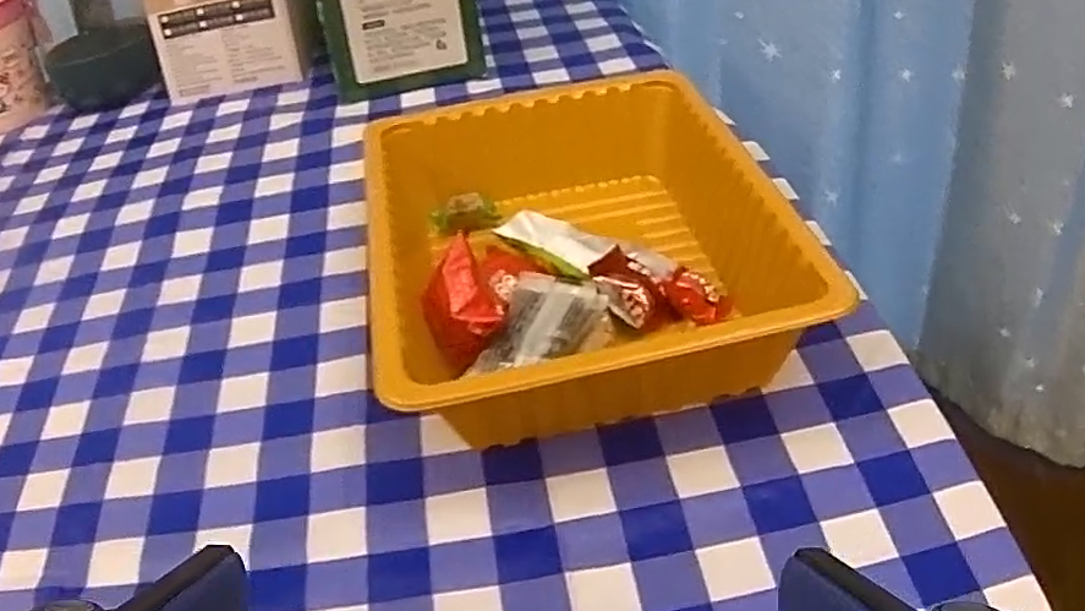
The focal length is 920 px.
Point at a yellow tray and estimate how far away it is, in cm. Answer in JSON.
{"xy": [628, 157], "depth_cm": 60.7}
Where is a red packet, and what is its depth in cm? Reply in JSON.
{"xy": [465, 312], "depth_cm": 45.4}
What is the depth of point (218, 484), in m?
0.442
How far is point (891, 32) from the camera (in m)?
1.026
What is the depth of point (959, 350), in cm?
131.4
